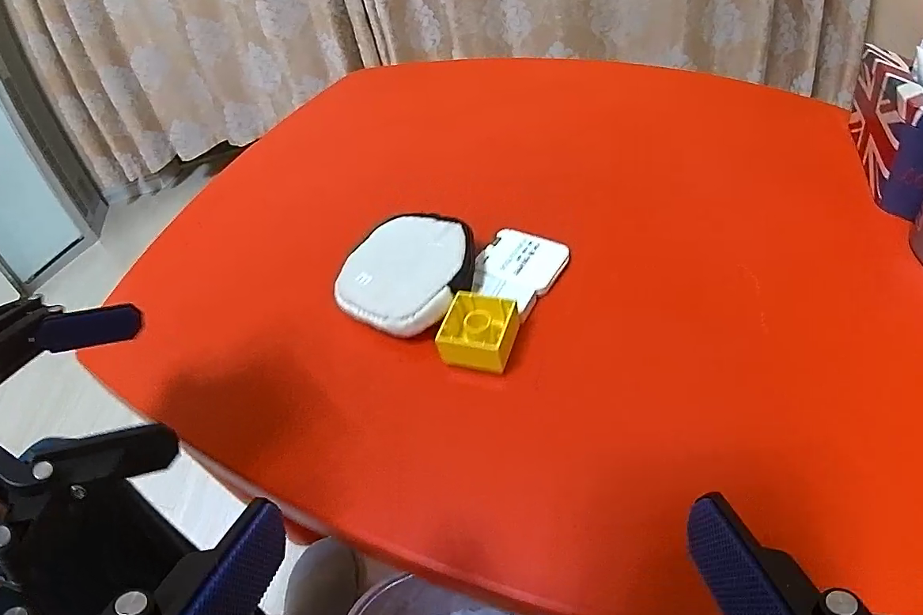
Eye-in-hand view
The real-world width of the yellow box @ (480, 332) is close to 36 mm.
From the camera's viewpoint, the farther of the orange table and the white pouch is the orange table.
Of the yellow box @ (480, 332) and the white flat box @ (527, 265), the more distant from the viewpoint is the white flat box.
